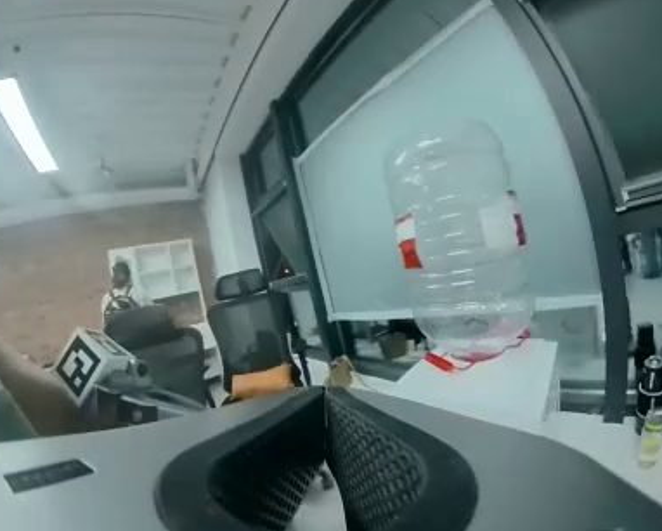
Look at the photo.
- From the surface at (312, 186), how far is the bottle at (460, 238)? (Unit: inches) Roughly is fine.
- 61 inches.
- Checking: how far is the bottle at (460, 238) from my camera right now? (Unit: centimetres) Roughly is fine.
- 40 centimetres.
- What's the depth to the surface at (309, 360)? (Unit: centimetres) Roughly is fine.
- 221 centimetres.
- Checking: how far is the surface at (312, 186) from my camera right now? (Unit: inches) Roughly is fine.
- 72 inches.
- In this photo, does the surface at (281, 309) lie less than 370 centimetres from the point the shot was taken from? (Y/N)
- Y.
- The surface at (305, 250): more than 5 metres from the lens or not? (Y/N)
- N.
